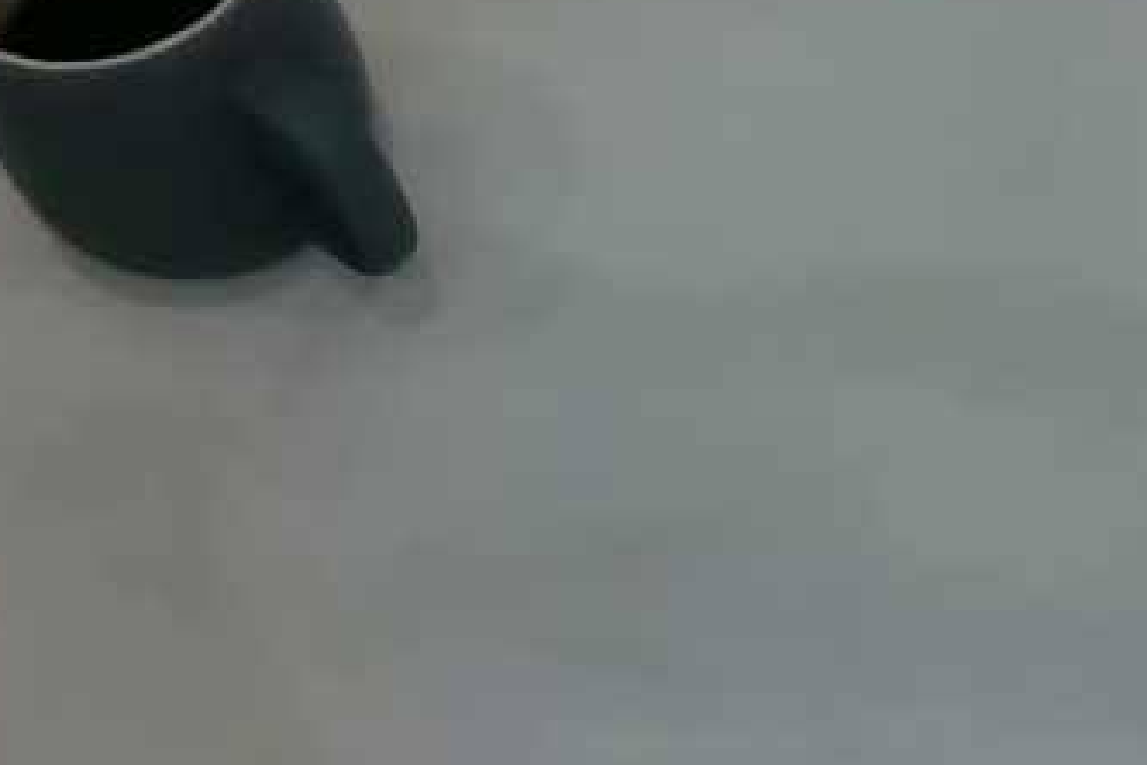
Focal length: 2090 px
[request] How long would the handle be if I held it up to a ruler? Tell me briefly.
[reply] around 6.1 centimetres
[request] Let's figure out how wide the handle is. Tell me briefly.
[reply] Around 2.3 centimetres across.
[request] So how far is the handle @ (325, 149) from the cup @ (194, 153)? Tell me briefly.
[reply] They're about 3.3 centimetres apart.
